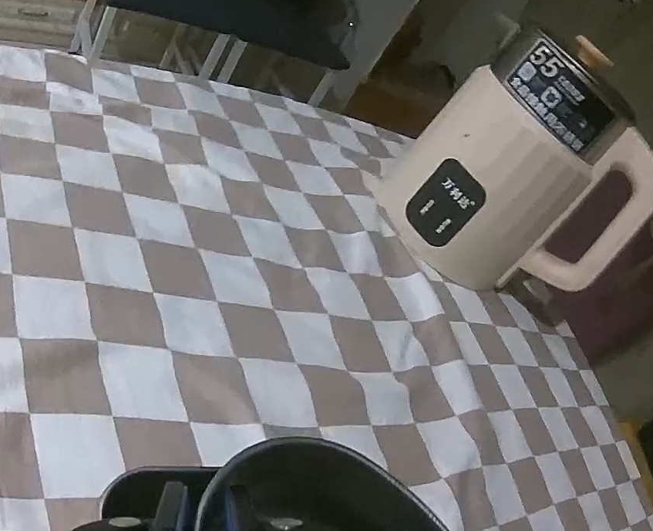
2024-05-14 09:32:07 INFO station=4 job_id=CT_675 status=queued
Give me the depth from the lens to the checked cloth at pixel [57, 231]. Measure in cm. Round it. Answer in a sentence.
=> The z-distance from the camera to the checked cloth at pixel [57, 231] is 30 cm.
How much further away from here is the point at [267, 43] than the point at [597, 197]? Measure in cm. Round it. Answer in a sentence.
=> The distance from the camera to the point at [267, 43] minus the distance to the point at [597, 197] comes out to 119 cm.
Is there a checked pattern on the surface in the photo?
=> Yes, there is
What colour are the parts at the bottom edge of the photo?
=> The parts at the bottom edge are black.
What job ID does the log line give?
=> CT_675
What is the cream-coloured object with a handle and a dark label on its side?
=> An electric kettle
